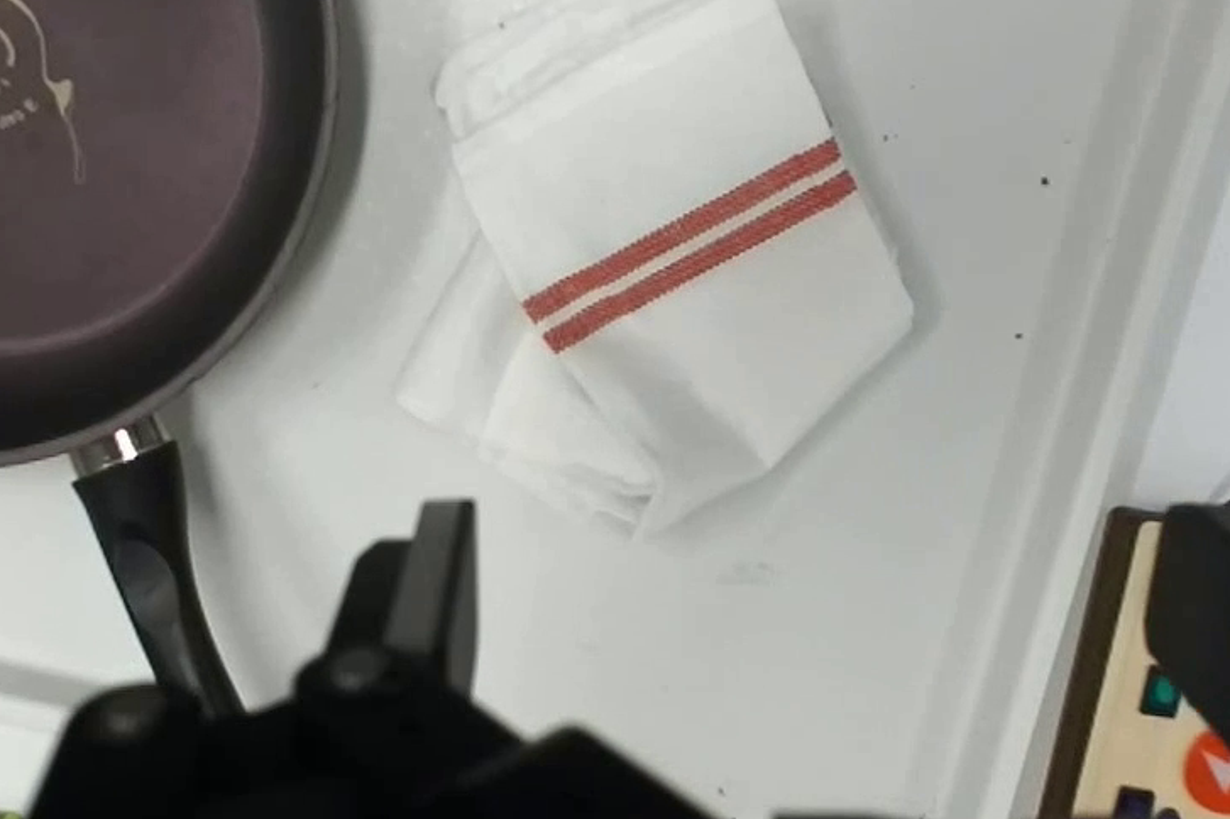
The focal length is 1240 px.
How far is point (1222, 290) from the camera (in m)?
0.52
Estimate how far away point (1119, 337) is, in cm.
51.0
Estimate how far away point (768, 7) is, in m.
0.46
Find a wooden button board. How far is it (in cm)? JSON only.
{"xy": [1149, 767], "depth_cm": 52.3}
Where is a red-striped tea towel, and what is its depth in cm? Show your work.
Position in the image: (675, 305)
Opposite edges: (506, 26), (723, 491)
Span in pixels = √((723 - 506)² + (491 - 26)²) = 513 px
Actual span ≈ 20.3 cm
Distance = focal length × actual span / span in pixels = 1240 × 20.3 / 513 = 49.1 cm
